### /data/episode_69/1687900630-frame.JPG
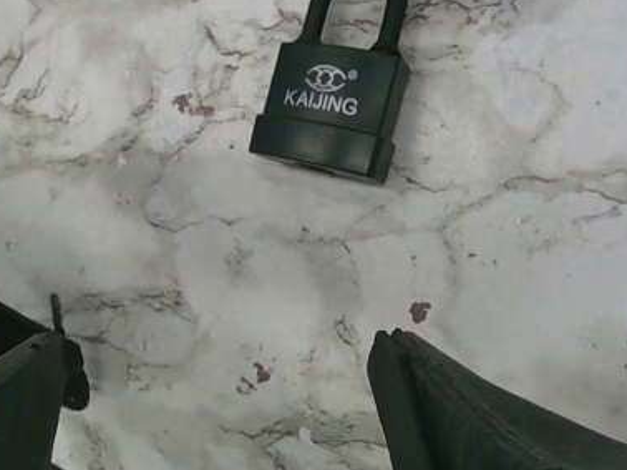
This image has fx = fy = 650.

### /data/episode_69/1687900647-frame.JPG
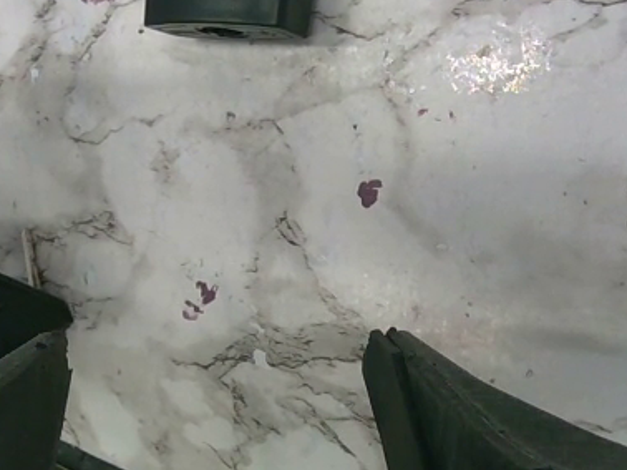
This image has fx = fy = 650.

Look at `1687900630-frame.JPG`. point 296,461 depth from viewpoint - 28.9 centimetres
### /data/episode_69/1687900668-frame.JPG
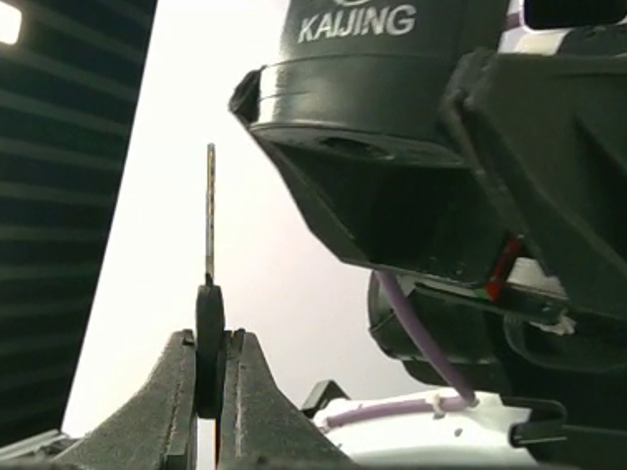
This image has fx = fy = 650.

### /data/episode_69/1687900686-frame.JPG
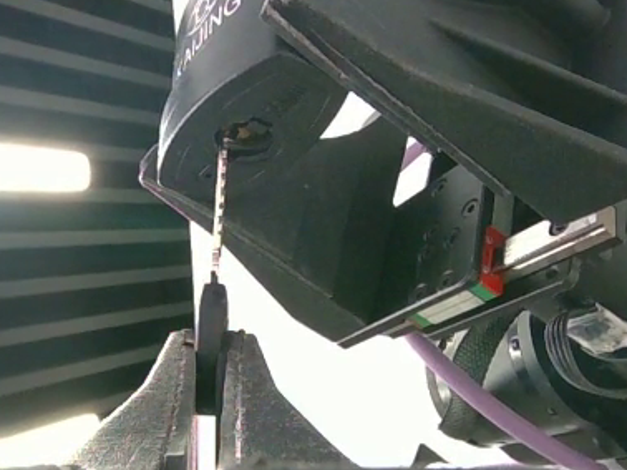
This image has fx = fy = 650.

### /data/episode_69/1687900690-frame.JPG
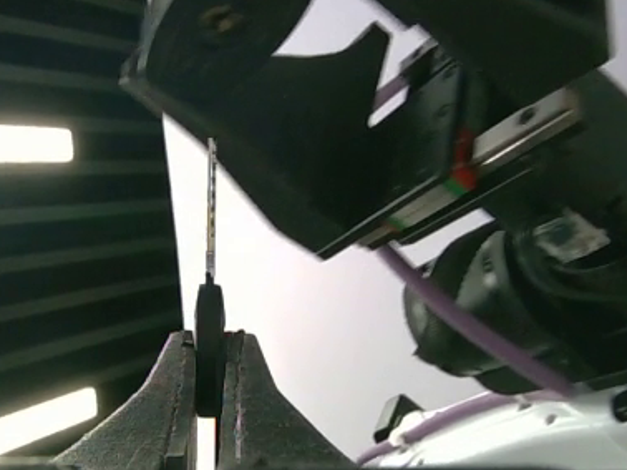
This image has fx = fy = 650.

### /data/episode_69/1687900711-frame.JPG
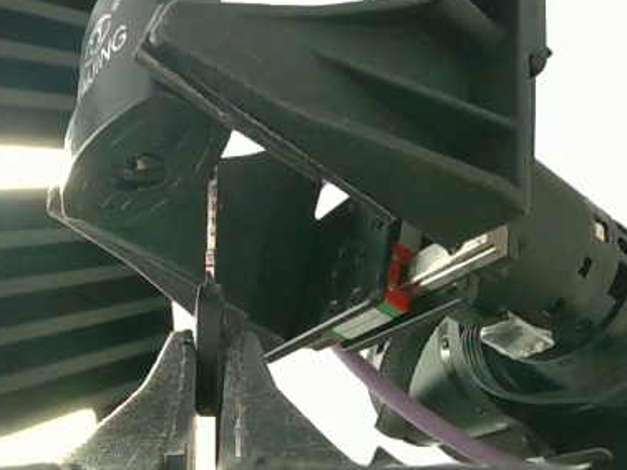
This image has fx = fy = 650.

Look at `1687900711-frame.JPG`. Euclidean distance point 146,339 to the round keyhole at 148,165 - 259.6 centimetres
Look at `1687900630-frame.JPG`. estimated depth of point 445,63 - 26.5 centimetres
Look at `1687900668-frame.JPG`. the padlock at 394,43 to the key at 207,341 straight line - 7.1 centimetres
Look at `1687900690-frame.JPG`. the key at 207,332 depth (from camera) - 12.8 centimetres
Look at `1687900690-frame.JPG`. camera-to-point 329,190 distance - 20.1 centimetres
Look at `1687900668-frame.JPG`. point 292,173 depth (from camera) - 18.5 centimetres
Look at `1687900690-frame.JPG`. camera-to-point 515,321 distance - 25.4 centimetres
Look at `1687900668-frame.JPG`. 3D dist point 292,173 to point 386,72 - 5.5 centimetres
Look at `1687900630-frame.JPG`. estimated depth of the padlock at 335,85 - 25.6 centimetres
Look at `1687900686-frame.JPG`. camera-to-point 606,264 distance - 18.8 centimetres
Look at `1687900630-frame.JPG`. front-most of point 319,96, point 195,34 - point 319,96
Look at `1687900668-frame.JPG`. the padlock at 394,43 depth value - 13.7 centimetres
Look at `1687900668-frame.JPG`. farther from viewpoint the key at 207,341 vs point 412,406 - point 412,406
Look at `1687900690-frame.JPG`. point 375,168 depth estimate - 20.9 centimetres
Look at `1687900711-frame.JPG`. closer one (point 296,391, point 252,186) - point 252,186
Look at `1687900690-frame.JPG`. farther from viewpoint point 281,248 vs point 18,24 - point 18,24
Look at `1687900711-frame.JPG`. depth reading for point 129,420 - 9.0 centimetres
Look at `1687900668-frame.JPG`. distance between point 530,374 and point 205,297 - 21.4 centimetres
